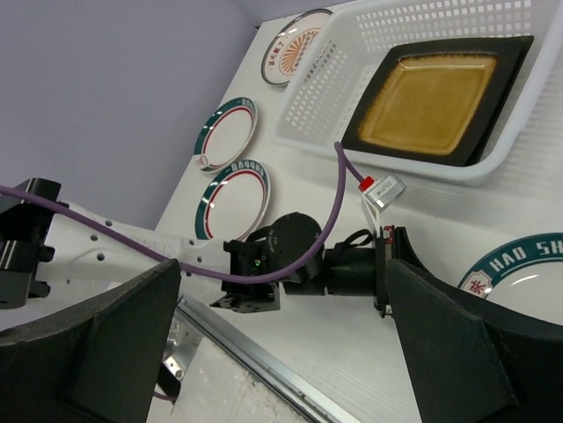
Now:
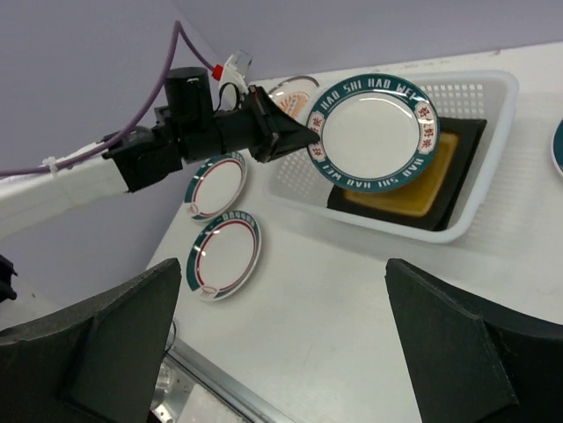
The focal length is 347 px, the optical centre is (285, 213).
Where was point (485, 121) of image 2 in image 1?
[531, 37]
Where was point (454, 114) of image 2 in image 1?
[492, 33]
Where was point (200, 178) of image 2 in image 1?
[209, 128]
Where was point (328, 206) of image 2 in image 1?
[342, 147]
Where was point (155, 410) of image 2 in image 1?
[165, 361]
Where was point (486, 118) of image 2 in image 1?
[532, 34]
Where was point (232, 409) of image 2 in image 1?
[239, 362]
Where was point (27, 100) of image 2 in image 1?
[20, 43]
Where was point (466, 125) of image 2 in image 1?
[507, 44]
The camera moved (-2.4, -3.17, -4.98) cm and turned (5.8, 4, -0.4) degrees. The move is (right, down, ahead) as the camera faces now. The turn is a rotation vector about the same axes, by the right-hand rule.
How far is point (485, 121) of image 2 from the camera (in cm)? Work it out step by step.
In image 1: (531, 37)
Lens distortion: small
Without the rotation = (531, 37) rotated by (-5.8, -4, 0.4) degrees = (488, 87)
Disparity in y = 87 - 121 = -34 px
Pixels from centre = 87 - 213 = -126 px
Depth = (focal length · move down - pixels from centre · move ahead) / disparity = (347 · (-3.17) - (-126) · (-4.98)) / (-34) = (-1099.99 - 627.48) / (-34) = -1727.47 / (-34) = 50.8 cm
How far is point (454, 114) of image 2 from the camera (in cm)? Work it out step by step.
In image 1: (492, 33)
Lens distortion: small
Without the rotation = (492, 33) rotated by (-5.8, -4, 0.4) degrees = (453, 82)
Disparity in y = 82 - 114 = -32 px
Pixels from centre = 82 - 213 = -131 px
Depth = (focal length · move down - pixels from centre · move ahead) / disparity = (347 · (-3.17) - (-131) · (-4.98)) / (-32) = (-1099.99 - 652.38) / (-32) = -1752.37 / (-32) = 54.8 cm
